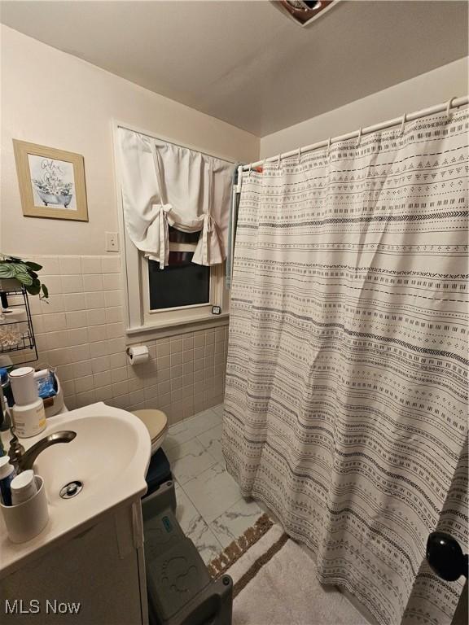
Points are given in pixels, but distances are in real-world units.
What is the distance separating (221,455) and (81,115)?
7.30 ft

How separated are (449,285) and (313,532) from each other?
4.05 ft

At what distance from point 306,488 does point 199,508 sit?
0.68m

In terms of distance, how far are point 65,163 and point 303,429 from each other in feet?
5.63

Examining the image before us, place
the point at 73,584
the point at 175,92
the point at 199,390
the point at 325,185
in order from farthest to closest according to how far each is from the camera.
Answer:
the point at 199,390 > the point at 175,92 > the point at 325,185 > the point at 73,584

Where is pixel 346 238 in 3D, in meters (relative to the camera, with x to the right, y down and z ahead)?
(0.42, -0.28, 0.91)

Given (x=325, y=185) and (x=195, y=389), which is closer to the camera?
(x=325, y=185)

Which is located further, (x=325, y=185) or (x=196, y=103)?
(x=196, y=103)

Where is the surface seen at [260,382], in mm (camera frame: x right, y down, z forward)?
(140, 368, 1293)

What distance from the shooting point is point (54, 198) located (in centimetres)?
122

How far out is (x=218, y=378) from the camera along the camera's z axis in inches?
86.6

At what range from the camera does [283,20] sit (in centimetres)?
96

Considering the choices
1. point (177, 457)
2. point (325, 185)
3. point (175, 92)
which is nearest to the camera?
point (325, 185)

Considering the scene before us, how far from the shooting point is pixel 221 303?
79.1 inches

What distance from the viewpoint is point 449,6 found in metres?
0.88

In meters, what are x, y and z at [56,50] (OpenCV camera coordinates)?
(-0.82, -1.22, 1.13)

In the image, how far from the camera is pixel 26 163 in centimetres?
113

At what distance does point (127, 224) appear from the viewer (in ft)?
4.73

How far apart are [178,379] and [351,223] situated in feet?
5.24

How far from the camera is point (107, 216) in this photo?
1398mm

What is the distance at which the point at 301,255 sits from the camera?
3.54 feet

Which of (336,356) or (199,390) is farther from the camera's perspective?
(199,390)

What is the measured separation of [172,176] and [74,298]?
0.94 m
